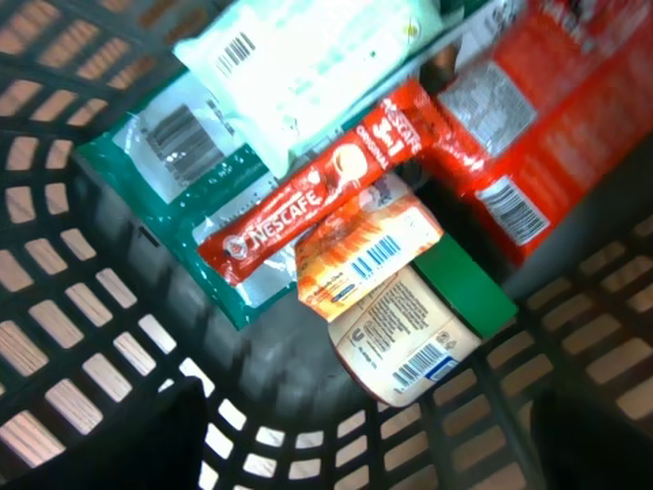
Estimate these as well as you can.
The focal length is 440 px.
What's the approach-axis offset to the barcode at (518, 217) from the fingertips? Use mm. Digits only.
151

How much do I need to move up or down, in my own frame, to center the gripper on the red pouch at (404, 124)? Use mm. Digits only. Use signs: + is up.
+29

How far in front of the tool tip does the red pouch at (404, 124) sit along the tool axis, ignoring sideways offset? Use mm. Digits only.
154

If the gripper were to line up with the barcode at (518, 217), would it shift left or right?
right

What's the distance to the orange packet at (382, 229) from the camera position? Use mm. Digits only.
206

